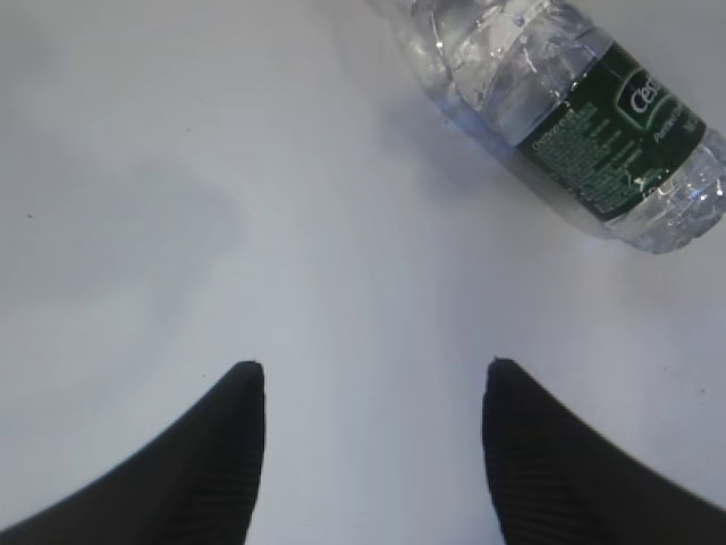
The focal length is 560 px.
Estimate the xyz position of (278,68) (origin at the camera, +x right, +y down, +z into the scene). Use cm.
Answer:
(-4.3, -9.3, 28.3)

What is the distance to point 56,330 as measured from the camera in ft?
0.93

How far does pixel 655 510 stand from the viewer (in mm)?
67

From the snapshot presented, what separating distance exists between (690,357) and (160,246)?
10.78 inches

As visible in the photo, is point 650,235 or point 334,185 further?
point 334,185

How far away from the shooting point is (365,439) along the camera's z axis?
284 mm

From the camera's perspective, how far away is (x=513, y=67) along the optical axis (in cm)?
23.9

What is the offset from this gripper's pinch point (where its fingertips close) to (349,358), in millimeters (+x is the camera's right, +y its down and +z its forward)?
(-9, 21, 163)

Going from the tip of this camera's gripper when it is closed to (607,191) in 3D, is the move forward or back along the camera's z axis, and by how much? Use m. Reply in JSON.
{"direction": "forward", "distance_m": 0.120}

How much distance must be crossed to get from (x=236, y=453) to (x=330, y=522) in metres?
0.21

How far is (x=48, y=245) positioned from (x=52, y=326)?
40mm

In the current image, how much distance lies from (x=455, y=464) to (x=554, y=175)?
5.96 inches

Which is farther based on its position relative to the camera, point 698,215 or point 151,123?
point 151,123

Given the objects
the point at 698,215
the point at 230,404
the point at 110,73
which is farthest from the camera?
the point at 110,73

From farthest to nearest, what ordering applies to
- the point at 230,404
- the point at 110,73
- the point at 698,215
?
the point at 110,73, the point at 698,215, the point at 230,404

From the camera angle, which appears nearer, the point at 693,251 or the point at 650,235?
the point at 650,235

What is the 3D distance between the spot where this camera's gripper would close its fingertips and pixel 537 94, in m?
0.17

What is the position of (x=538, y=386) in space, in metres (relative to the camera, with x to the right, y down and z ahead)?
(0.033, 0.025, 0.105)

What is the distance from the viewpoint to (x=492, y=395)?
11.0 centimetres

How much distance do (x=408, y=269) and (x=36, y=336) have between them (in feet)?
0.62

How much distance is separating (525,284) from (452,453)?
0.308 feet

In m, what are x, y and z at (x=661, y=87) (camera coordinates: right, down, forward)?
(0.125, -0.070, 0.236)

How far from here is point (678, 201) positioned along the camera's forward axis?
0.23 m

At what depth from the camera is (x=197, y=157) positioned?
283mm

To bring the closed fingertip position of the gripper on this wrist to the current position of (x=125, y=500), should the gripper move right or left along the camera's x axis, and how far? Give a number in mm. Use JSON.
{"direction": "left", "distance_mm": 32}

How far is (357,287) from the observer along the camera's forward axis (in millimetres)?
284

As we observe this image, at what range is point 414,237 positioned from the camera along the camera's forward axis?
0.28 meters
